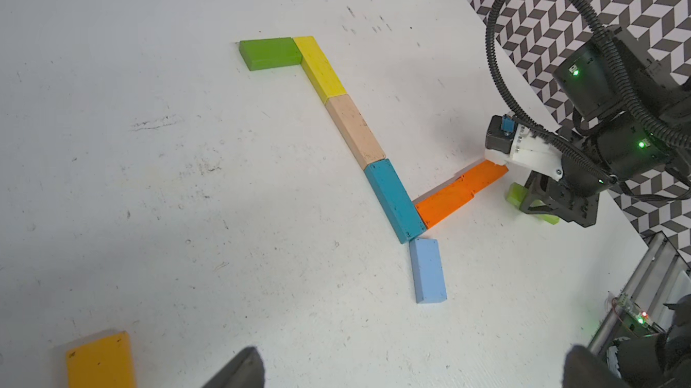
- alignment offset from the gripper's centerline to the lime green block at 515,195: right by 15.7 centimetres / down by 16.0 centimetres
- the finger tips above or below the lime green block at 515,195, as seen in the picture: below
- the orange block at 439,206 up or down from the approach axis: down
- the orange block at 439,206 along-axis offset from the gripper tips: 28.0 centimetres
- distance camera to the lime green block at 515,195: 46.0 centimetres
